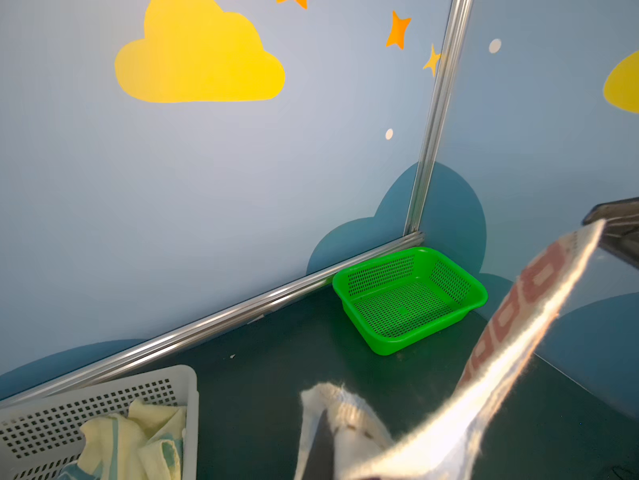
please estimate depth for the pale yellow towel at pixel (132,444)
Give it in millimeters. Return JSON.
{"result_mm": 417}

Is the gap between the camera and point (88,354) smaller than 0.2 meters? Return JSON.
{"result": false}

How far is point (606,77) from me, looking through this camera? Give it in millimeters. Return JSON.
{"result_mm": 487}

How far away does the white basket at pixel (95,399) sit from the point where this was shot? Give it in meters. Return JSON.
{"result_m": 0.454}

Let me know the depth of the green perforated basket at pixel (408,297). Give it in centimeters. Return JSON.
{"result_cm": 77.8}

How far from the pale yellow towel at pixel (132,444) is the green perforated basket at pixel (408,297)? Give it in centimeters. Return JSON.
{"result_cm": 68.3}

